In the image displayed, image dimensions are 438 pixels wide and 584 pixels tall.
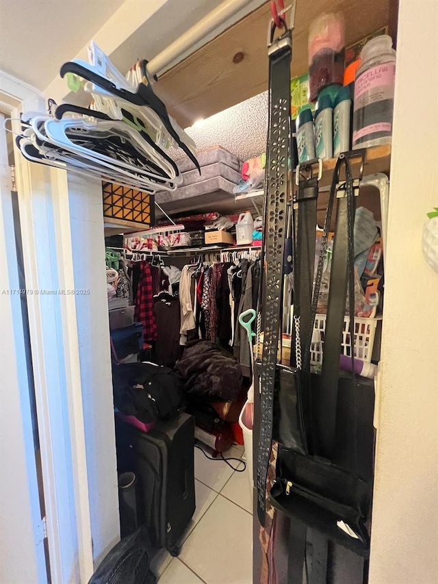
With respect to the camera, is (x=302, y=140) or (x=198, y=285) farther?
(x=198, y=285)

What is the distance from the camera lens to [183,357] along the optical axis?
187 centimetres

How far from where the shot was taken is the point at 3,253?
2.67 feet

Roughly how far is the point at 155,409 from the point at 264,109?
1.65 metres

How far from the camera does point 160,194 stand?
2.15 meters

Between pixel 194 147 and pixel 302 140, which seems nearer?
pixel 302 140

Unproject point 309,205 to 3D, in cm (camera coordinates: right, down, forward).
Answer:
(20, -19, 53)

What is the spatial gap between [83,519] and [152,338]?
1.52 m

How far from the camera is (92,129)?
59 centimetres

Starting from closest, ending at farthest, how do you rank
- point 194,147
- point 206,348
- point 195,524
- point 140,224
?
point 194,147, point 140,224, point 195,524, point 206,348

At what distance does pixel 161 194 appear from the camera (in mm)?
2141

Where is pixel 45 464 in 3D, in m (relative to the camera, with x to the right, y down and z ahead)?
(-0.64, 0.64, 0.87)

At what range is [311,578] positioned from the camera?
0.55 m

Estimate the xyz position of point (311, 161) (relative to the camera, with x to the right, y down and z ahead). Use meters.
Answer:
(0.20, -0.28, 0.51)

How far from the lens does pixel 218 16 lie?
471 mm

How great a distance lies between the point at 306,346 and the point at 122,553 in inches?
42.3

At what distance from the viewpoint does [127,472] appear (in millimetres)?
1104

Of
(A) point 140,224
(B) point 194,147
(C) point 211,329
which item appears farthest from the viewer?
(C) point 211,329

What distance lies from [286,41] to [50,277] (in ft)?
2.91

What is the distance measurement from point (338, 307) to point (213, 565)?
1383 mm

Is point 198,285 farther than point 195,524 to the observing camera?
Yes

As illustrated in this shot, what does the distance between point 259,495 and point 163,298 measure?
213cm

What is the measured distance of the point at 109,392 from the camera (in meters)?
0.90
